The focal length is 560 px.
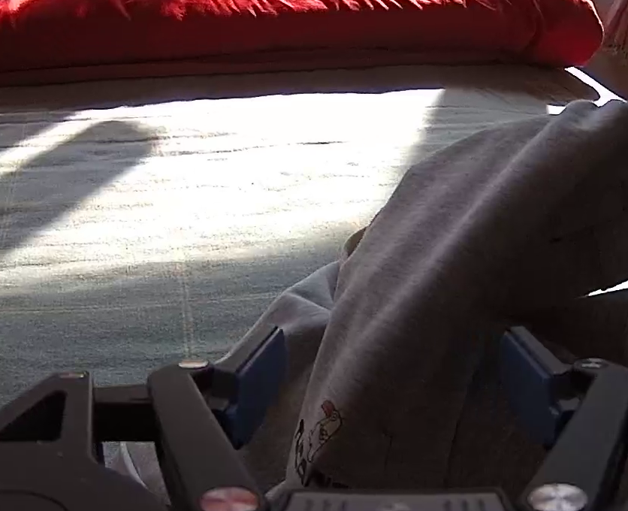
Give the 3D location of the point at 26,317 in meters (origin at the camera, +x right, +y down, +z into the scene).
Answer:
(-0.203, 0.046, 0.356)

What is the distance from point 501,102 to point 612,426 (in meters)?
0.828

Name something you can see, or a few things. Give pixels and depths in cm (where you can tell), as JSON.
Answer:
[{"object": "grey garment", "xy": [513, 210]}, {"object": "blue-green checked sheet", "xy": [25, 225], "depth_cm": 44.4}, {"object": "red duvet", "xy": [175, 7], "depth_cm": 75.0}]

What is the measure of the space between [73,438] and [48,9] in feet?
2.638

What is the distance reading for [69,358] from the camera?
33.5 centimetres

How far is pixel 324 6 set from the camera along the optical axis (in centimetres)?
81.3

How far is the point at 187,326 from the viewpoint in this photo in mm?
374

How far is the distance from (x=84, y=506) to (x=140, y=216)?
0.439 m

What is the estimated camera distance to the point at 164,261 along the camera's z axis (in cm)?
42.9

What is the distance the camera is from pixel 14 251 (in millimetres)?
414

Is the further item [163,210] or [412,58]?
[412,58]

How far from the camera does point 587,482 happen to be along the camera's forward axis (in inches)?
2.38

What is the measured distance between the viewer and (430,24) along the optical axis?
0.879 metres

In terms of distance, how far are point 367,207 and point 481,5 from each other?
614 millimetres

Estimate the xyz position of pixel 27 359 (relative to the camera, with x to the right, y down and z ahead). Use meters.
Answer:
(-0.187, 0.070, 0.327)

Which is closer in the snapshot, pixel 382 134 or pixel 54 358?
pixel 54 358

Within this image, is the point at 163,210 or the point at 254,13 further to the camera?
the point at 254,13

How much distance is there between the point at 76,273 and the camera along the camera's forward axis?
15.92 inches
